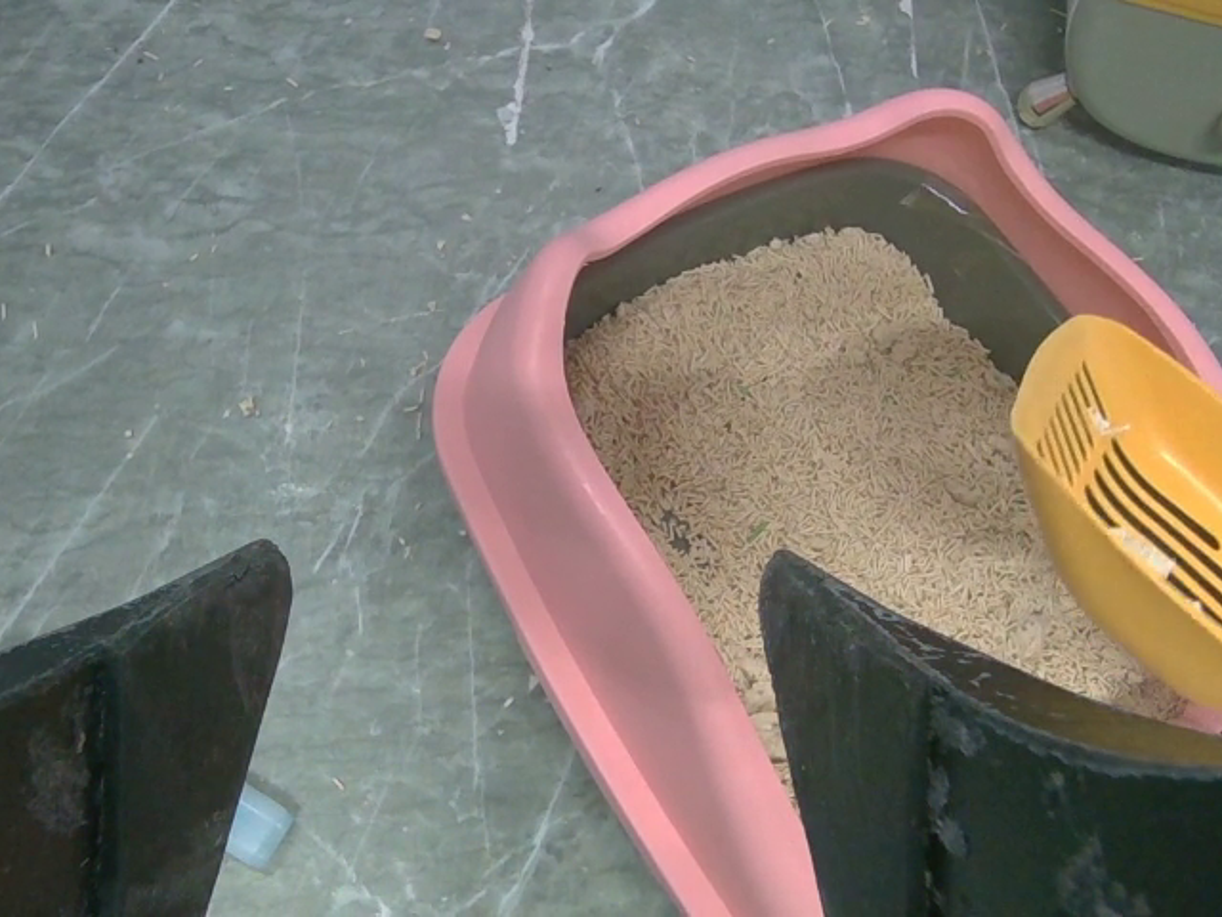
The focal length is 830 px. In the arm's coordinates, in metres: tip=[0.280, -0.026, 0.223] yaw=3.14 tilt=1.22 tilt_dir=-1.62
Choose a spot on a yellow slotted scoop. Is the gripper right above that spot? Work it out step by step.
Yellow slotted scoop: at (1207, 543)
Where the gripper would land: (486, 668)
Offset right in the picture: about 0.210 m
Offset up in the picture: about 0.026 m
Picture right, in the arm's axes = (cos(yaw), sin(yaw)) = (cos(3.14), sin(3.14)) = (-1.000, 0.002)
Picture up, in the arm's axes = (-sin(yaw), cos(yaw)) = (-0.002, -1.000)
Move = offset right * picture right + offset up * picture up = 0.210 * (-1.000, 0.002) + 0.026 * (-0.002, -1.000) = (-0.210, -0.026) m
New position = tip + move = (0.280, -0.026) + (-0.210, -0.026) = (0.070, -0.052) m
Length of the move = sqrt((-0.210)^2 + (-0.026)^2) = 0.212 m
Lined up (within 0.02 m)? 0.212 >= 0.02, so no
